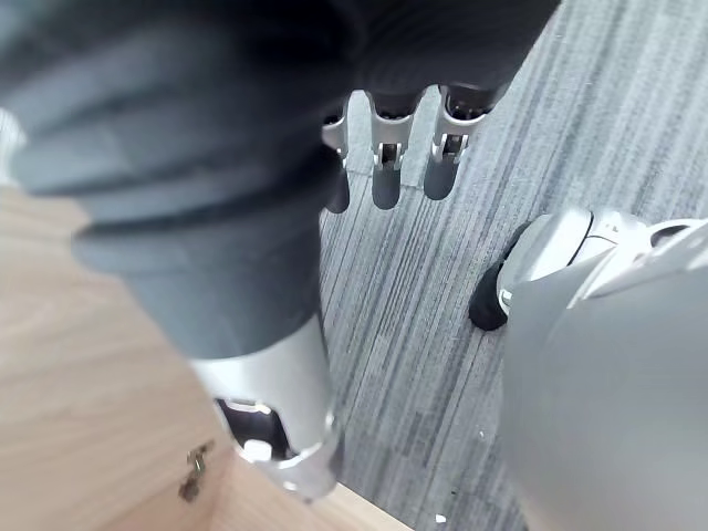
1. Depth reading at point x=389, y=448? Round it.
63 cm.
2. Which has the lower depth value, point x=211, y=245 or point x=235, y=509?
Point x=211, y=245.
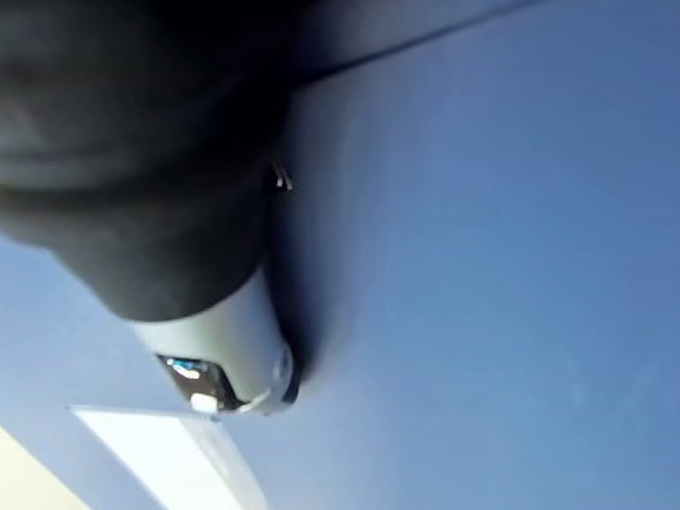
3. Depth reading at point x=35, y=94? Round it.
10 cm.
